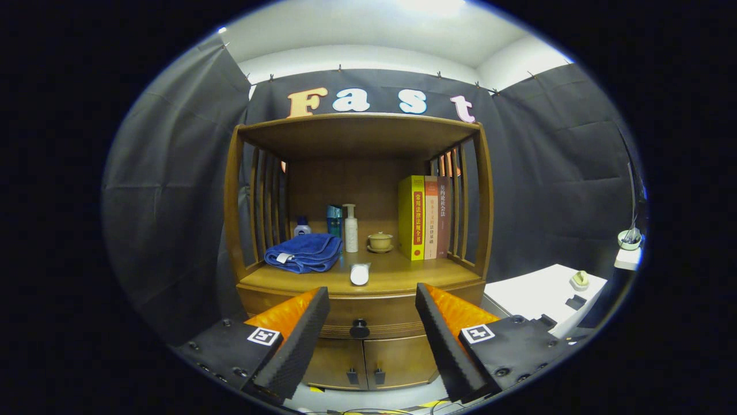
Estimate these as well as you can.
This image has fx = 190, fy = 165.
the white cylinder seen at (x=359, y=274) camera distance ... 37.9 centimetres
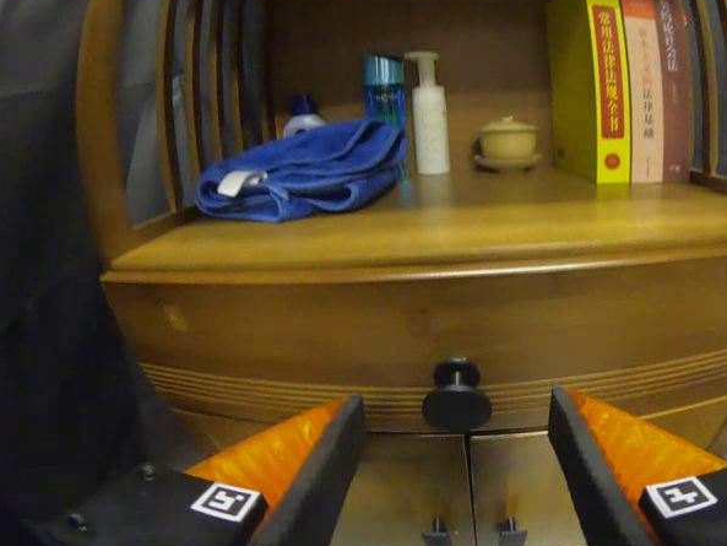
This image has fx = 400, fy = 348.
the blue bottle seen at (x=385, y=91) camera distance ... 45.9 centimetres
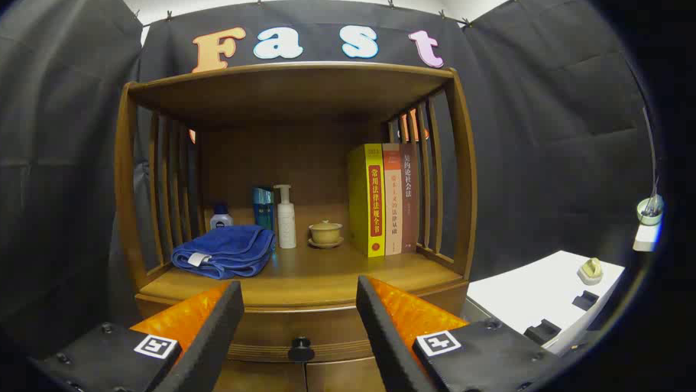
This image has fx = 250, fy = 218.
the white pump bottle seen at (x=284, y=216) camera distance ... 62.7 centimetres
